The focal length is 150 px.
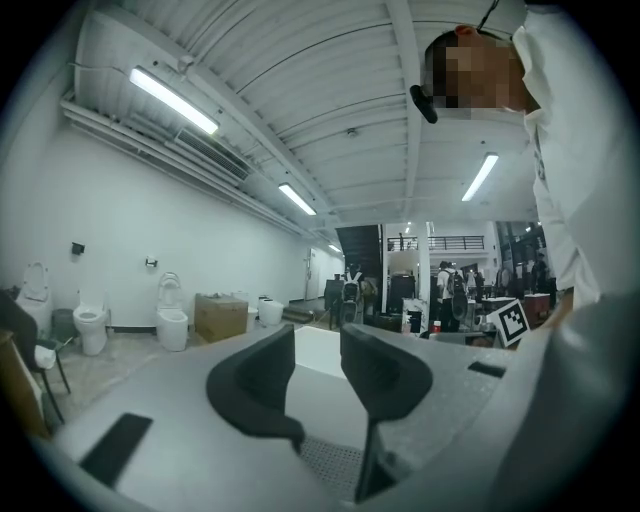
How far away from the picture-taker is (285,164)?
2.024m

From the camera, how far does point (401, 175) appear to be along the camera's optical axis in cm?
227.6

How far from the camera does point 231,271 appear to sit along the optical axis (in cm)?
290.6

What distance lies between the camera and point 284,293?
447.0cm

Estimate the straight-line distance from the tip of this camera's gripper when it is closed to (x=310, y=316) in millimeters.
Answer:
3969

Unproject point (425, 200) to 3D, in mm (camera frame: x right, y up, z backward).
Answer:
(2361, 1160, -2876)

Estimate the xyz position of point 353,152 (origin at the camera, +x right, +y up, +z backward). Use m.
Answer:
(0.492, 1.466, -1.950)

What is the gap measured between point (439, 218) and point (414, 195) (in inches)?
46.93

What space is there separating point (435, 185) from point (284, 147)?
276.2 cm

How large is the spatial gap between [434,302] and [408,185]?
261.9 cm

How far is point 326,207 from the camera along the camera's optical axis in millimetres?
3333

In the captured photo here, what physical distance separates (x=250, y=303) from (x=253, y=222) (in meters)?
1.960

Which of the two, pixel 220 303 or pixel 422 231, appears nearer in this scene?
pixel 220 303

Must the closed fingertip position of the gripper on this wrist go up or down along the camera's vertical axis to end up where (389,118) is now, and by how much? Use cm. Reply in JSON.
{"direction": "up", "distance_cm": 161.3}

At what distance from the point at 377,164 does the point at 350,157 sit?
0.460 metres

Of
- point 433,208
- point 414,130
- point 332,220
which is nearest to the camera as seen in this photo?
point 414,130

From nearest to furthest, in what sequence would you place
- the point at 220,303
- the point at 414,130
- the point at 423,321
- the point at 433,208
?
1. the point at 414,130
2. the point at 220,303
3. the point at 423,321
4. the point at 433,208

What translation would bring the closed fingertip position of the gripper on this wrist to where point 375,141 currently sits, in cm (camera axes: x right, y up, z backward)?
(73.9, 154.7, -158.4)

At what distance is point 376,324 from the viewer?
3.199 m

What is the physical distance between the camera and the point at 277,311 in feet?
10.815

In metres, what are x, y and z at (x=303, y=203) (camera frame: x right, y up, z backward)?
(-0.322, 0.954, -2.854)

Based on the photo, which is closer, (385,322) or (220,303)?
(220,303)

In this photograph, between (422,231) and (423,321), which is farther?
(422,231)

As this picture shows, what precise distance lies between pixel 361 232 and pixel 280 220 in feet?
8.239

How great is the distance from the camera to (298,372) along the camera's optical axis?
87.0 cm

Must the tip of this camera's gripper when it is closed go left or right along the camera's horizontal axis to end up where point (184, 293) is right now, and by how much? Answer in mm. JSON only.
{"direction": "left", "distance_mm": 2332}

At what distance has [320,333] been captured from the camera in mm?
1414
